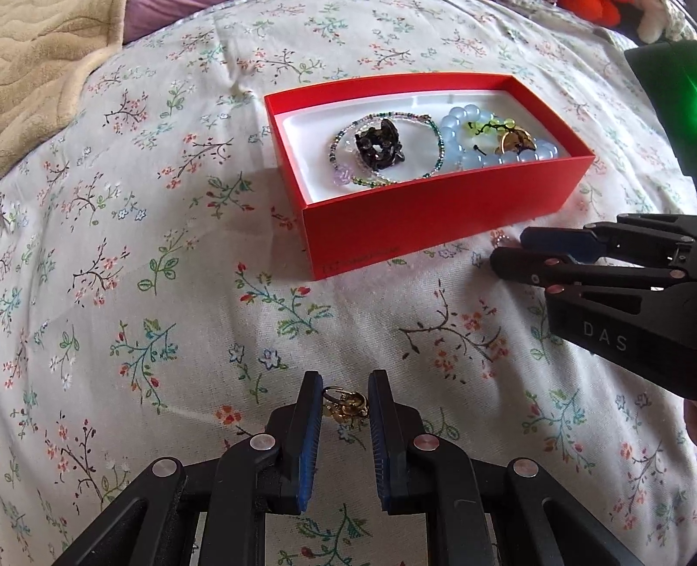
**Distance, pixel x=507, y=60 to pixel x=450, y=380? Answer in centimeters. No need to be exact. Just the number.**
37

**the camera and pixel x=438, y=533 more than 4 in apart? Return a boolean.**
false

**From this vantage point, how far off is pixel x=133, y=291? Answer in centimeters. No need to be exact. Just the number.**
16

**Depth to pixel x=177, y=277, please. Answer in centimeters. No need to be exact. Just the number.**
16

